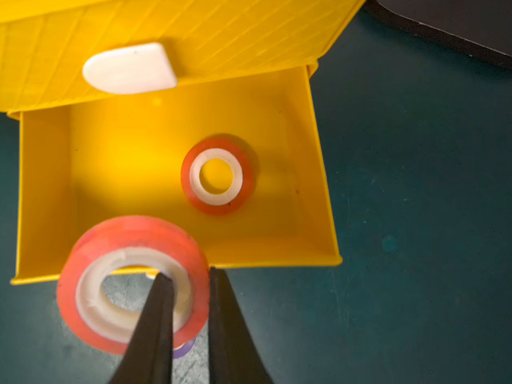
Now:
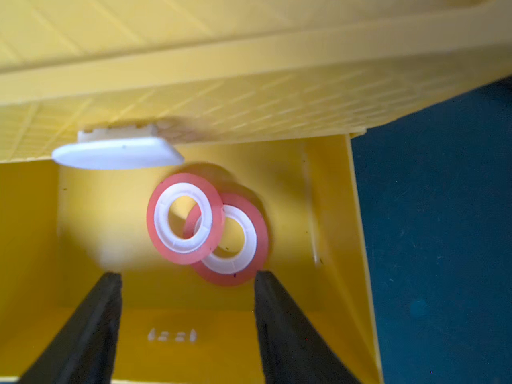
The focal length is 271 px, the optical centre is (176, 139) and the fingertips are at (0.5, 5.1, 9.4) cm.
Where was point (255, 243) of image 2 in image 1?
[241, 179]
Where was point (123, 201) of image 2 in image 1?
[127, 155]
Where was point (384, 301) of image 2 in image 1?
[359, 240]
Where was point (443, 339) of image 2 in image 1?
[411, 268]
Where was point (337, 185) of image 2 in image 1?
[300, 114]
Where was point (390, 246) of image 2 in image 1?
[362, 193]
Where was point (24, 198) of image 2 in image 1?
[45, 148]
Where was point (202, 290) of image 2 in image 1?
[198, 219]
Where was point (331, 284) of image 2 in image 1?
[303, 207]
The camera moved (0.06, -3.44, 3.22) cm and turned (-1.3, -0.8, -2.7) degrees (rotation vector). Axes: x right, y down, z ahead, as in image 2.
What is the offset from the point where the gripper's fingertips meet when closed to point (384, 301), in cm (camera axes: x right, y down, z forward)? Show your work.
In image 1: (359, 240)
Lens distortion: small
Without the rotation = (359, 240) rotated by (1.3, 0.8, 2.7) degrees = (358, 243)
Disparity in y = 243 - 301 = -58 px
Pixels from centre = 243 - 139 = 104 px
Depth = (focal length · move down - pixels from centre · move ahead) / disparity = (271 · (-3.44) - 104 · 3.22) / (-58) = (-932.24 - 334.88) / (-58) = -1267.12 / (-58) = 21.8 cm
Right of the camera ≈ 16.8 cm
Down from the camera ≈ 12.2 cm
Offset = (right, down, depth) - fingertips = (16.8, 12.2, 21.8) - (0.5, 5.1, 9.4) = (16.3, 7.1, 12.4) cm
Between the fingers? no
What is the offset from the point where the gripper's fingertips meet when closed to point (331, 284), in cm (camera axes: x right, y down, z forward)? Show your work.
In image 1: (303, 207)
Lens distortion: small
Without the rotation = (303, 207) rotated by (1.3, 0.8, 2.7) degrees = (304, 207)
Disparity in y = 207 - 284 = -77 px
Pixels from centre = 207 - 139 = 68 px
Depth = (focal length · move down - pixels from centre · move ahead) / disparity = (271 · (-3.44) - 68 · 3.22) / (-77) = (-932.24 - 218.96) / (-77) = -1151.2 / (-77) = 15.0 cm
Right of the camera ≈ 8.7 cm
Down from the camera ≈ 7.6 cm
Offset = (right, down, depth) - fingertips = (8.7, 7.6, 15.0) - (0.5, 5.1, 9.4) = (8.2, 2.5, 5.6) cm
Between the fingers? no
